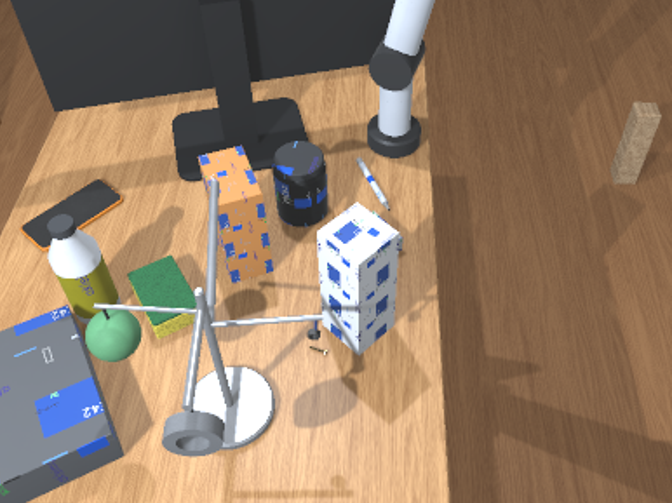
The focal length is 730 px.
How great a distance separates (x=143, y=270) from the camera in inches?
40.06

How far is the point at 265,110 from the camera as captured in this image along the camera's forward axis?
1273 mm

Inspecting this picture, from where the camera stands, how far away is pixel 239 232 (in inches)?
38.17

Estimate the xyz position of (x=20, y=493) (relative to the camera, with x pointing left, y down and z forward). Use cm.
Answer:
(34.8, 26.6, 83.5)

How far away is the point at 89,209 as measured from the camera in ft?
3.715

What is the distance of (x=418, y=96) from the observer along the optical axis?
1305 millimetres

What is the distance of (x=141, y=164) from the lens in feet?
3.959

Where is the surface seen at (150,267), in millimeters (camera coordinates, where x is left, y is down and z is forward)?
(256, 21, 1021)

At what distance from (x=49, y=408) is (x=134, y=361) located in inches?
5.17

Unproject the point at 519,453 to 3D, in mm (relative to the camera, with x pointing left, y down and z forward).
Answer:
(-412, 451, 1629)

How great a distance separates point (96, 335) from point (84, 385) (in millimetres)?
150

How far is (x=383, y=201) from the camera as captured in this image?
1127 millimetres

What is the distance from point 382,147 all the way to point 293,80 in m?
0.264

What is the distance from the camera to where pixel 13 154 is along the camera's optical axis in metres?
2.302

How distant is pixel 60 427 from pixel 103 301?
0.189m

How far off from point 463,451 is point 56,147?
1058 mm

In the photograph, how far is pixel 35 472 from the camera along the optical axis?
0.821 metres
